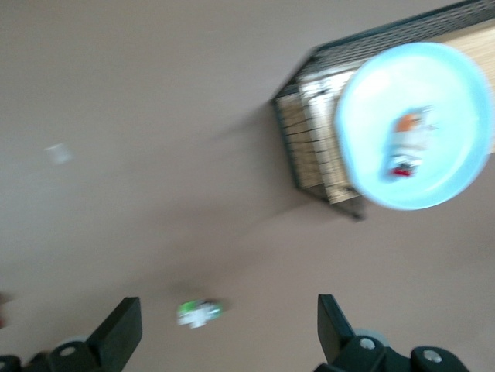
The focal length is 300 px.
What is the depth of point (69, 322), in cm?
51.9
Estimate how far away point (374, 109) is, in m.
0.343
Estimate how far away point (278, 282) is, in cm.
53.8
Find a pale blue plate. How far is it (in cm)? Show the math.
Pixel: (411, 77)
Edge pixels: (399, 46), (435, 204)
Size in pixels = sqrt((435 - 399)^2 + (204 - 46)^2) = 162 px
Real size ≈ 18.2 cm
Depth = focal length * real size / size in pixels = 300 * 18.2 / 162 = 33.7 cm
